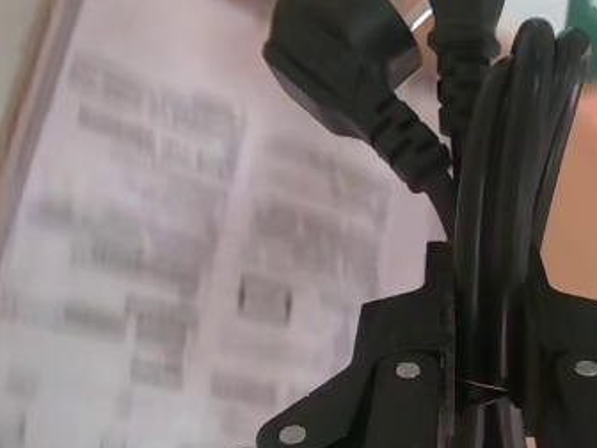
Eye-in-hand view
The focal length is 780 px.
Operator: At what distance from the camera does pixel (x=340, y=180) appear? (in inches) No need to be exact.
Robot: About 12 inches from the camera.
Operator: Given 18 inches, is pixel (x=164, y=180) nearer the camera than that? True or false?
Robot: True.
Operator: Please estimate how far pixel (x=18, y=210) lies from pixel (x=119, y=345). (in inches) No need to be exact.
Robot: Just about 2 inches.
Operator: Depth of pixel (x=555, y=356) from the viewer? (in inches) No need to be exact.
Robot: Somewhere near 4 inches.
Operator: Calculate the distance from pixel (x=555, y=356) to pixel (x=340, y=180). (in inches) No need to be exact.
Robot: The distance is about 8 inches.
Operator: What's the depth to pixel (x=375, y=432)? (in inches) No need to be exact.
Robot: I'd say 4 inches.
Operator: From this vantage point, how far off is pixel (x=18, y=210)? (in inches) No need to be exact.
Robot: Roughly 9 inches.
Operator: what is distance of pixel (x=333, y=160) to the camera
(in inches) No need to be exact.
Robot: I'd say 12 inches.
